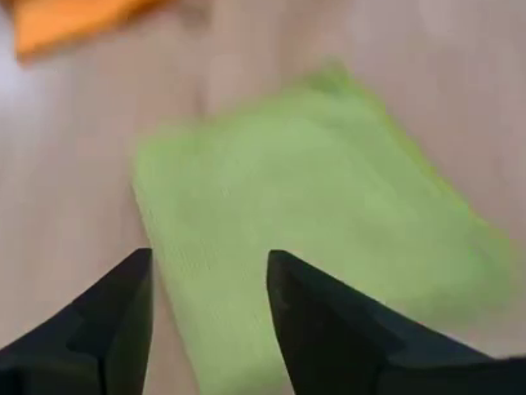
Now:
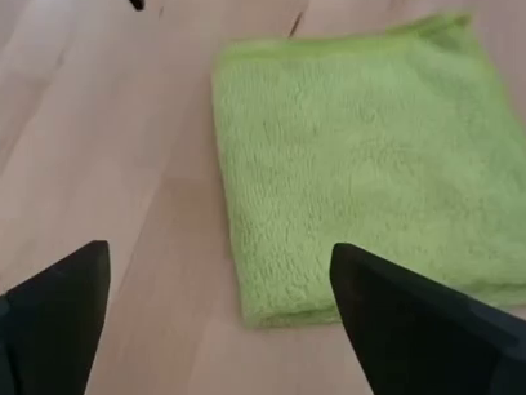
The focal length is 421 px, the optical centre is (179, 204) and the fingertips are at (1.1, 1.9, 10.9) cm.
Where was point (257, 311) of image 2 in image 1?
[215, 389]
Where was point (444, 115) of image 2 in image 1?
[348, 157]
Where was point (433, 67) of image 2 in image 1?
[329, 115]
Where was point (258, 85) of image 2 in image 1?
[174, 172]
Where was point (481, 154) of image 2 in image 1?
[391, 185]
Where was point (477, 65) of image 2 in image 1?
[364, 104]
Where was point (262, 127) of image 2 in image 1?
[186, 210]
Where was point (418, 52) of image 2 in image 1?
[312, 105]
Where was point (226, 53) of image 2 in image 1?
[138, 149]
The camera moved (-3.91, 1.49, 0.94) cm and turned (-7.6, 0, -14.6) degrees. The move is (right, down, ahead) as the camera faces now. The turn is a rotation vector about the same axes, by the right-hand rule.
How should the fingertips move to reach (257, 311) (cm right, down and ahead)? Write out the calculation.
Match in image 1: (215, 389)
Lens distortion: small
Corrected for the turn = (215, 389) rotated by (7.6, 0, 14.6) degrees = (175, 329)
Parallax in x = 175 - 257 = -82 px
Pixels from centre = 175 - 179 = -4 px
Depth = (focal length × move right - pixels from centre × move ahead) / parallax = (421 × (-3.91) - (-4) × 0.94) / (-82) = (-1646.11 - (-3.76)) / (-82) = -1642.35 / (-82) = 20.0 cm
Right of the camera = (x - centre x) × depth / focal length = (257 - 179) × 20.0 / 421 = 3.7 cm
Down from the camera = (y - centre y) × depth / focal length = (311 - 204) × 20.0 / 421 = 5.1 cm
Offset = (right, down, depth) - fingertips = (3.7, 5.1, 20.0) - (1.1, 1.9, 10.9) = (2.6, 3.2, 9.1) cm
Between the fingers? no
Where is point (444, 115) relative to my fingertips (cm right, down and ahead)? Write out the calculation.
Match in image 1: (348, 157)
Lens distortion: small
Corrected for the turn = (348, 157) rotated by (7.6, 0, 14.6) degrees = (365, 145)
Parallax in x = 365 - 444 = -79 px
Pixels from centre = 365 - 179 = 186 px
Depth = (focal length × move right - pixels from centre × move ahead) / parallax = (421 × (-3.91) - 186 × 0.94) / (-79) = (-1646.11 - 174.84) / (-79) = -1820.95 / (-79) = 23.1 cm
Right of the camera = (x - centre x) × depth / focal length = (444 - 179) × 23.1 / 421 = 14.5 cm
Down from the camera = (y - centre y) × depth / focal length = (115 - 204) × 23.1 / 421 = -4.9 cm
Offset = (right, down, depth) - fingertips = (14.5, -4.9, 23.1) - (1.1, 1.9, 10.9) = (13.4, -6.8, 12.2) cm
Between the fingers? no
